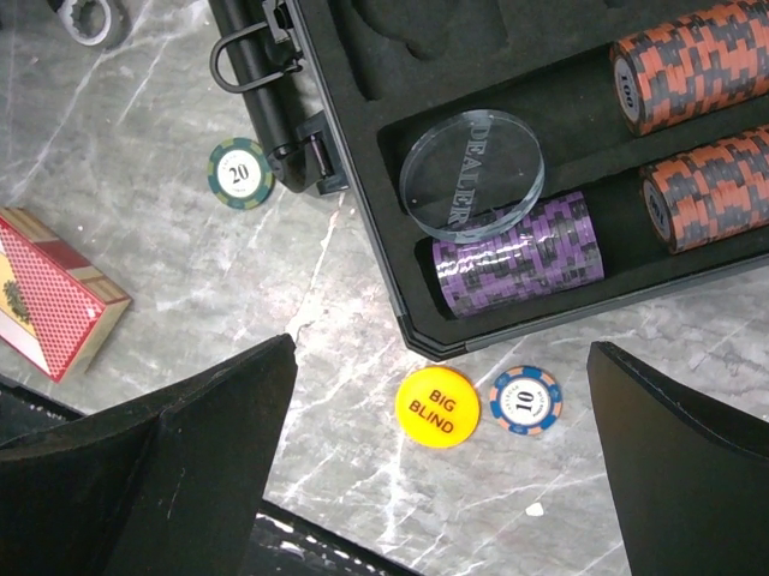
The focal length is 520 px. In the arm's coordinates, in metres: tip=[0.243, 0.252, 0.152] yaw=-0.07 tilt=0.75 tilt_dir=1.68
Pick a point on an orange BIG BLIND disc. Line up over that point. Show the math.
Orange BIG BLIND disc: pixel (442, 406)
Going straight down, the gripper lands at: (475, 305)
Error right in the image ≈ -0.027 m
Error up in the image ≈ -0.070 m
Image right, in the arm's axes = (cos(yaw), sin(yaw)) = (cos(-0.07), sin(-0.07)) = (0.998, -0.070)
Image up, in the arm's axes = (-sin(yaw), cos(yaw)) = (0.070, 0.998)
Move = error right · image right + error up · image up = -0.027 · (0.998, -0.070) + (-0.070) · (0.070, 0.998) = (-0.032, -0.068) m
New position = tip + move = (0.243, 0.252) + (-0.032, -0.068) = (0.211, 0.184) m
Length of the move = √((-0.032)² + (-0.068)²) = 0.075 m
Already lined up (within 0.02 m)? 0.075 ≥ 0.02, so no
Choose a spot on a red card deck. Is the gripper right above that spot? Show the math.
Red card deck: pixel (34, 292)
Going straight down, the gripper lands at: (475, 305)
Error right in the image ≈ -0.267 m
Error up in the image ≈ -0.006 m (measured parallel to the ground, though from here the point appears above the landing spot)
Image right, in the arm's axes = (cos(yaw), sin(yaw)) = (cos(-0.07), sin(-0.07)) = (0.998, -0.070)
Image up, in the arm's axes = (-sin(yaw), cos(yaw)) = (0.070, 0.998)
Move = error right · image right + error up · image up = -0.267 · (0.998, -0.070) + (-0.006) · (0.070, 0.998) = (-0.267, 0.013) m
New position = tip + move = (0.243, 0.252) + (-0.267, 0.013) = (-0.024, 0.265) m
Length of the move = √((-0.267)² + 0.013²) = 0.267 m
Lined up (within 0.02 m)? 0.267 ≥ 0.02, so no
